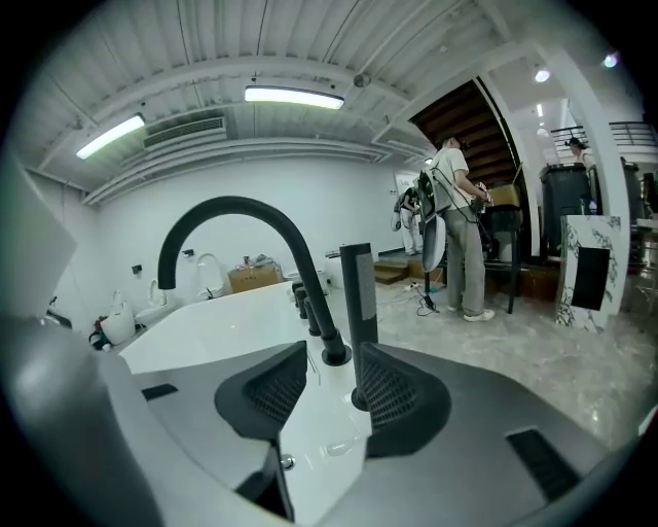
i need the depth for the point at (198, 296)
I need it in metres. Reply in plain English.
The point at (198, 296) is at a depth of 1.91 metres.
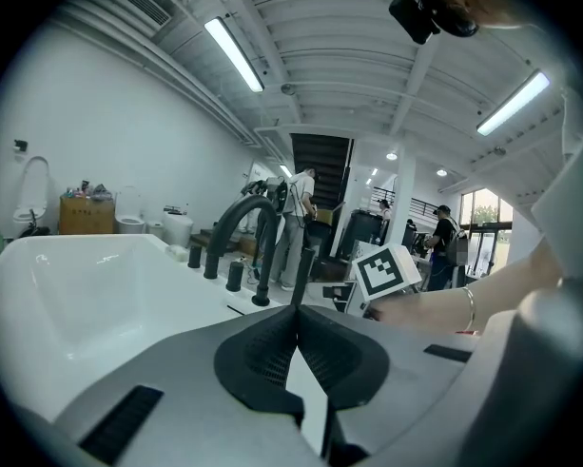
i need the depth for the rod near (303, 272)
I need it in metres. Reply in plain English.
The rod near (303, 272) is at a depth of 0.40 metres.
